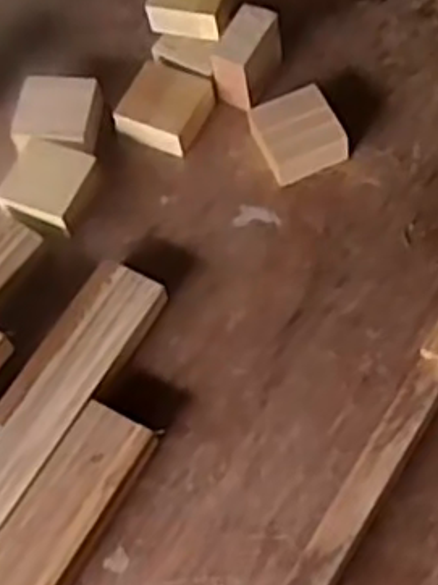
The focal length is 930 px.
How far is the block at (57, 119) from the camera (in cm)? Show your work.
Edge pixels: (13, 114), (103, 114)
Physical span ≈ 7.6 cm
Span in pixels = 103 - 13 = 90 px
Distance = focal length * physical span / span in pixels = 930 * 7.6 / 90 = 78.5 cm
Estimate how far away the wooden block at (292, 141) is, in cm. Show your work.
Edge pixels: (260, 151), (337, 117)
Physical span ≈ 6.9 cm
Span in pixels = sqrt((337 - 260)^2 + (151 - 117)^2) = 84 px
Distance = focal length * physical span / span in pixels = 930 * 6.9 / 84 = 76.4 cm
